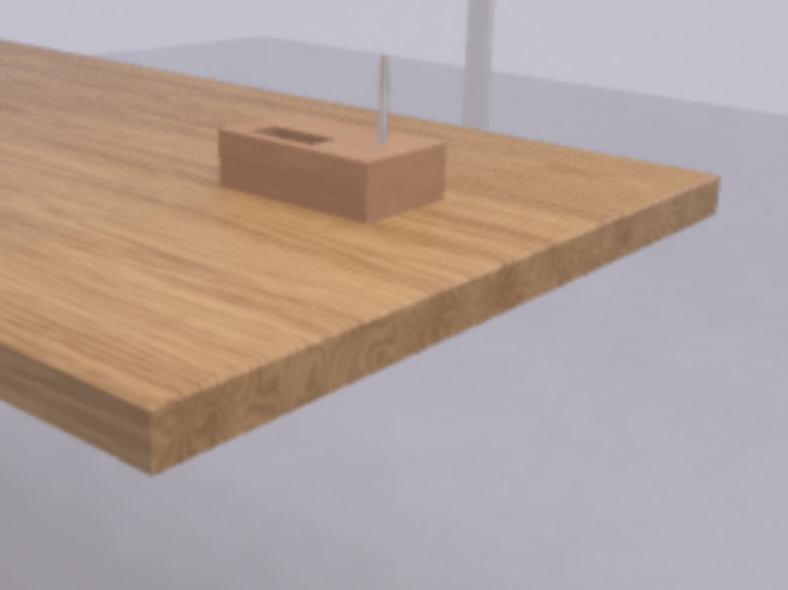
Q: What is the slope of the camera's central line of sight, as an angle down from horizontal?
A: 20°
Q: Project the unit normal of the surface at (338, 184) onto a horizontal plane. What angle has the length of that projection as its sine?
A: 90°
